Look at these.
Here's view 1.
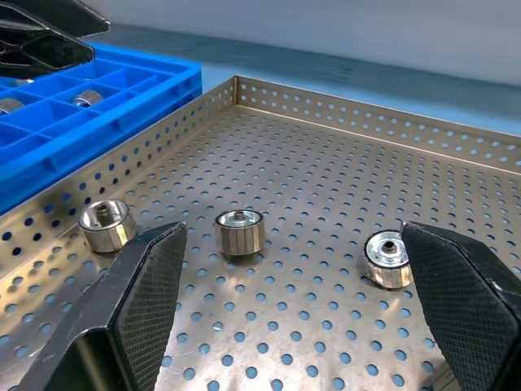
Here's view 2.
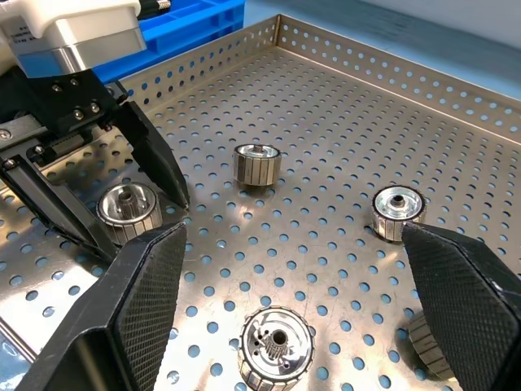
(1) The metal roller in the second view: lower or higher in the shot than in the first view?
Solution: higher
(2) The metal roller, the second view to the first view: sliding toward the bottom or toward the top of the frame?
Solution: toward the bottom
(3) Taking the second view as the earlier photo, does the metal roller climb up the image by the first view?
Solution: no
